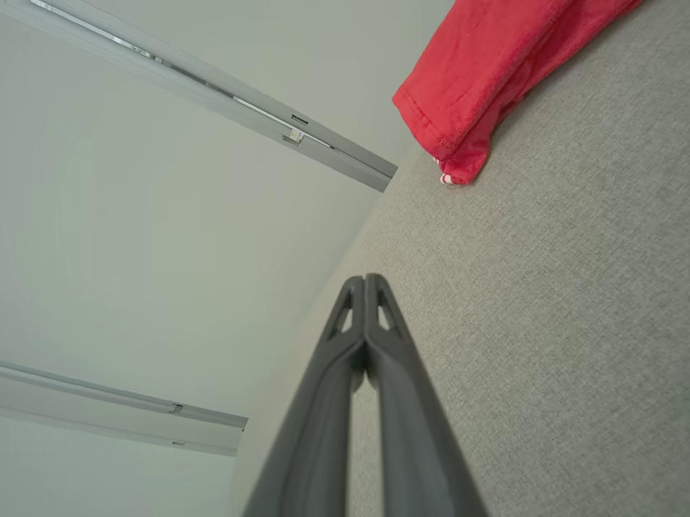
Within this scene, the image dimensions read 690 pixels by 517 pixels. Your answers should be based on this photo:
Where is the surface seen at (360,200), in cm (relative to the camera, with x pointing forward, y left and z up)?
(72.6, -3.3, 12.0)

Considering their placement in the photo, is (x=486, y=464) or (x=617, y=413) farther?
(x=486, y=464)

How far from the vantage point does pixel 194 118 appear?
2.012 ft

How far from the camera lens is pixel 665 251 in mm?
140

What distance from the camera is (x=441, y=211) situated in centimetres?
28.8

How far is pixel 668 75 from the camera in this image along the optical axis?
0.158 meters

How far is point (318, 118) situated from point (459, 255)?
19.14 inches

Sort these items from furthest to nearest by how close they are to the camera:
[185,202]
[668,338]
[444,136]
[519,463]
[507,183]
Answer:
1. [185,202]
2. [444,136]
3. [507,183]
4. [519,463]
5. [668,338]

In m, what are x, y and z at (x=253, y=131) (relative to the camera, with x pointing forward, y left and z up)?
(0.638, 0.164, 0.229)

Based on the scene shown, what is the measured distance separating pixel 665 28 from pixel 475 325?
18.5 cm

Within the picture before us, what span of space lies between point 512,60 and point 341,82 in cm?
44.4

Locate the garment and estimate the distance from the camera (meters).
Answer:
(489, 64), 0.237 meters

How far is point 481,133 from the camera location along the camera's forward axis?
0.258 metres

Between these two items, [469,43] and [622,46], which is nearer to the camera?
[622,46]

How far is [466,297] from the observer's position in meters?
0.229

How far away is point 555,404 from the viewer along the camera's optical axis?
0.532 ft

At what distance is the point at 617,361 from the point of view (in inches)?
5.70

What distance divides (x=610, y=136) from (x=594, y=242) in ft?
0.192
